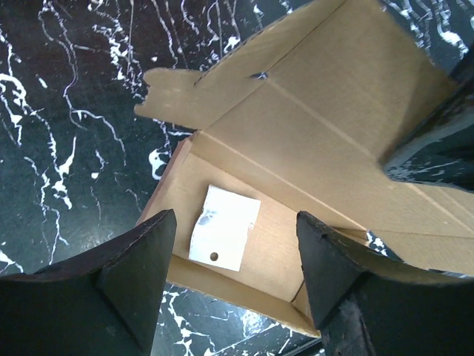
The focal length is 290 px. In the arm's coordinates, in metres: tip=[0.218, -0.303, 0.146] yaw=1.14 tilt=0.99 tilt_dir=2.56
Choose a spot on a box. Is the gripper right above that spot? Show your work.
Box: pixel (297, 139)
Where the gripper would land: (208, 214)
Offset right in the picture ≈ 0.032 m
Offset up in the picture ≈ 0.042 m
Picture right, in the arm's axes = (cos(yaw), sin(yaw)) = (cos(1.14), sin(1.14)) = (0.418, 0.909)
Picture up, in the arm's axes = (-sin(yaw), cos(yaw)) = (-0.909, 0.418)
Move = offset right × picture right + offset up × picture up = 0.032 × (0.418, 0.909) + 0.042 × (-0.909, 0.418) = (-0.025, 0.047) m
New position = tip + move = (0.218, -0.303) + (-0.025, 0.047) = (0.193, -0.256) m
Length of the move = √((-0.025)² + 0.047²) = 0.053 m
Lined up (within 0.02 m)? 0.053 ≥ 0.02, so no
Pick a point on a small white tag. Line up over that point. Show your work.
Small white tag: pixel (226, 220)
Where the gripper would land: (208, 214)
Offset right in the picture ≈ 0.015 m
Offset up in the picture ≈ -0.005 m
Picture right, in the arm's axes = (cos(yaw), sin(yaw)) = (cos(1.14), sin(1.14)) = (0.418, 0.909)
Picture up, in the arm's axes = (-sin(yaw), cos(yaw)) = (-0.909, 0.418)
Move = offset right × picture right + offset up × picture up = 0.015 × (0.418, 0.909) + (-0.005) × (-0.909, 0.418) = (0.011, 0.012) m
New position = tip + move = (0.218, -0.303) + (0.011, 0.012) = (0.229, -0.291) m
Length of the move = √(0.011² + 0.012²) = 0.016 m
Lined up before the move (within 0.02 m)? 0.016 < 0.02, so yes
